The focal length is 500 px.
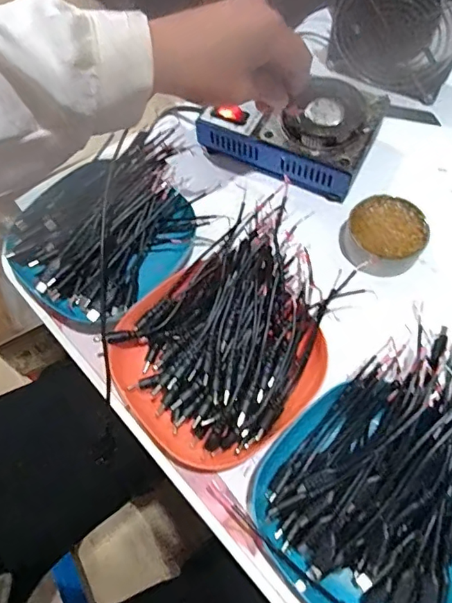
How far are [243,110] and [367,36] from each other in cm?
16.1

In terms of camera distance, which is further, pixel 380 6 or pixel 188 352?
pixel 380 6

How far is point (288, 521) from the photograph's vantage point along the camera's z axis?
0.325m

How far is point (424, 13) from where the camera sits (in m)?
0.453

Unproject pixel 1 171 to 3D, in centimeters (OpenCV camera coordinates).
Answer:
(-15.2, -8.8, 33.3)

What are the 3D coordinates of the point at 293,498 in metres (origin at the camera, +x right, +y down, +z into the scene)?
(0.042, 0.123, 0.323)

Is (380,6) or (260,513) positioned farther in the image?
(380,6)

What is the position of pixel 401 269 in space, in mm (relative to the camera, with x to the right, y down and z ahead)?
(146, -27, 418)

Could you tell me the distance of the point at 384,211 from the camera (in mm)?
410

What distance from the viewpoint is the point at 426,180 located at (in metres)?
0.456

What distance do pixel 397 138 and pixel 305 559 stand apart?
0.369 metres

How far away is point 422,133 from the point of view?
47.7 centimetres

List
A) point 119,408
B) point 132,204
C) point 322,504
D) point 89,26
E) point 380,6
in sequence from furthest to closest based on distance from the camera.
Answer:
point 380,6 > point 132,204 > point 119,408 > point 322,504 > point 89,26

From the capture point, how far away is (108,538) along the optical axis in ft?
2.658

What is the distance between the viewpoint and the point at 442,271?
414 millimetres

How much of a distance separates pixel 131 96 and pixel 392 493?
300 mm

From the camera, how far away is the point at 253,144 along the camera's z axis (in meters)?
0.436

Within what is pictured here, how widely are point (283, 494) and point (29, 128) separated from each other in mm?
286

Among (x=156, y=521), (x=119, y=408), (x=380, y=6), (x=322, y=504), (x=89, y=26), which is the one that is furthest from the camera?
(x=156, y=521)

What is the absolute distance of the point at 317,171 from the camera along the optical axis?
0.429 m

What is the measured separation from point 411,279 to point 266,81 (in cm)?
19.5

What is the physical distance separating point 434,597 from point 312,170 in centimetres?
31.6
